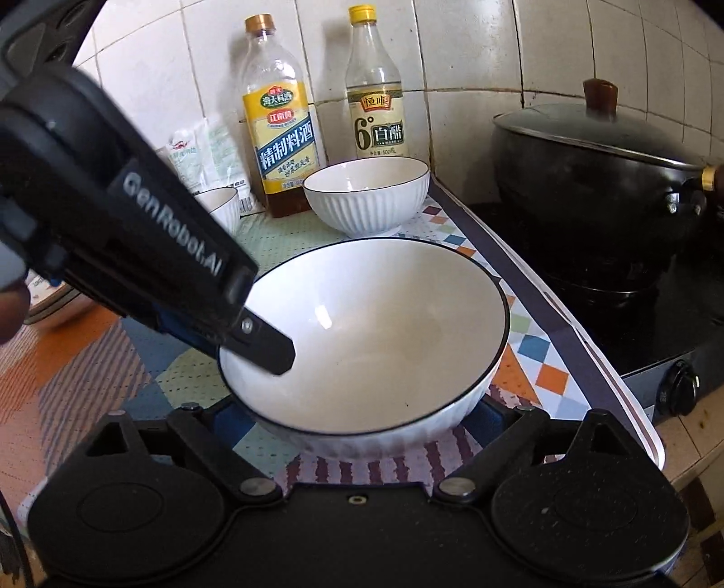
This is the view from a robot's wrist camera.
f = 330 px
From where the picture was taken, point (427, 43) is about 32.2 centimeters away.
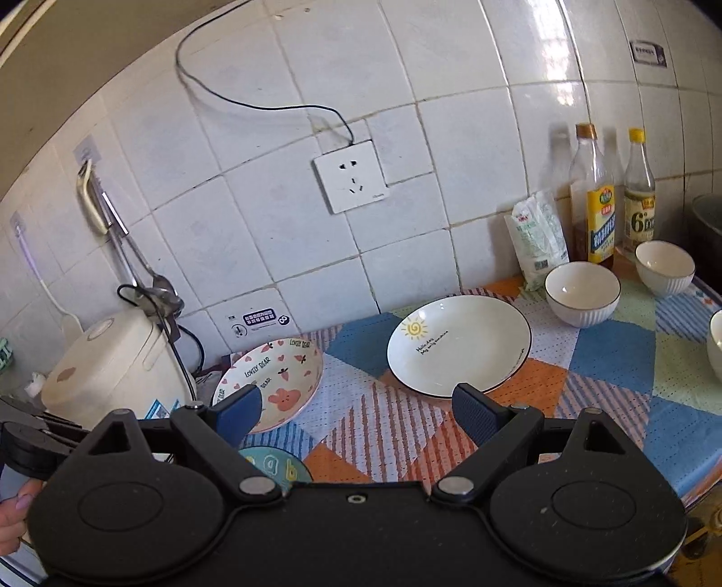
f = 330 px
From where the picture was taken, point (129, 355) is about 40.2 centimeters away.
